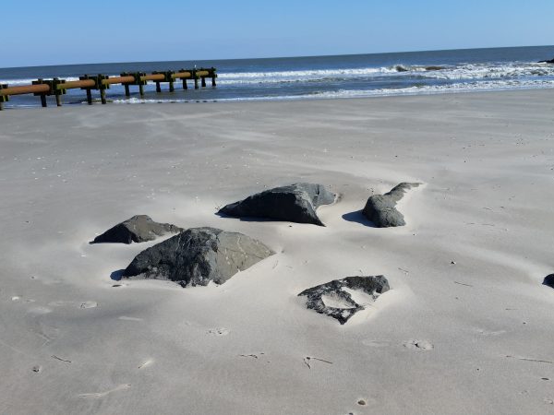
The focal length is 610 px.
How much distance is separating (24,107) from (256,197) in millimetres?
15558

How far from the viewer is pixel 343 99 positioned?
15.5 m

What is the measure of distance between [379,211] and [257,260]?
110 centimetres

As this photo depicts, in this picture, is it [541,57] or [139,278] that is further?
[541,57]

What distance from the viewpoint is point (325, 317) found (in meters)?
2.81

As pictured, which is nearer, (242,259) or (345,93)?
(242,259)

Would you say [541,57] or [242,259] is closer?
[242,259]

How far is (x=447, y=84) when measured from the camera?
21.8 meters

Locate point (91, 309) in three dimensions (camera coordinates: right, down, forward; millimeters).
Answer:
(-909, 502, 3041)

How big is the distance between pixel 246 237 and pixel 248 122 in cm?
718

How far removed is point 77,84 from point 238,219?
16718 mm

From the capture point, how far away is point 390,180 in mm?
5524

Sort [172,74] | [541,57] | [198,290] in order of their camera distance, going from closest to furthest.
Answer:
[198,290] < [172,74] < [541,57]

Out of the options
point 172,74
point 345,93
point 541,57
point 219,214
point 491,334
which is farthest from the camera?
point 541,57

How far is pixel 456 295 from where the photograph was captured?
119 inches

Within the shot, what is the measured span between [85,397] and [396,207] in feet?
9.38

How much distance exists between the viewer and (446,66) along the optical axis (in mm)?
42436

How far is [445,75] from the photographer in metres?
31.3

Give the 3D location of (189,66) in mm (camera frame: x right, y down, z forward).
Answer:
(-11261, -18222, 79314)

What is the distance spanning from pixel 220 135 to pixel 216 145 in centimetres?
104

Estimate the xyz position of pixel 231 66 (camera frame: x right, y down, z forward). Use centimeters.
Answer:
(-525, -1624, 7043)

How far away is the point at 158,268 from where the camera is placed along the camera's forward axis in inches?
132

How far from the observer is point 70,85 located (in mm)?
19121
